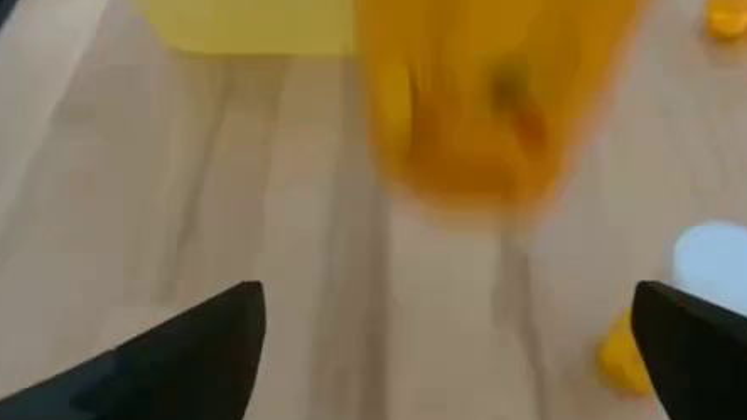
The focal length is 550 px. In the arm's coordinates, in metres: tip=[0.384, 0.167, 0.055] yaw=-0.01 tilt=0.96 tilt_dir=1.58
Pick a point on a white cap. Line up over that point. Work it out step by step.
White cap: at (732, 267)
Going straight down, the gripper lands at: (437, 393)
Error right in the picture ≈ 0.063 m
Error up in the picture ≈ 0.010 m
Picture right, in the arm's axes = (cos(yaw), sin(yaw)) = (cos(-0.01), sin(-0.01)) = (1.000, -0.010)
Picture up, in the arm's axes = (-sin(yaw), cos(yaw)) = (0.010, 1.000)
Move = error right × picture right + error up × picture up = 0.063 × (1.000, -0.010) + 0.010 × (0.010, 1.000) = (0.063, 0.009) m
Goal = tip + move = (0.384, 0.167) + (0.063, 0.009) = (0.447, 0.176) m
Length of the move = √(0.063² + 0.009²) = 0.064 m
Lined up before the move (within 0.02 m)? 0.064 ≥ 0.02, so no
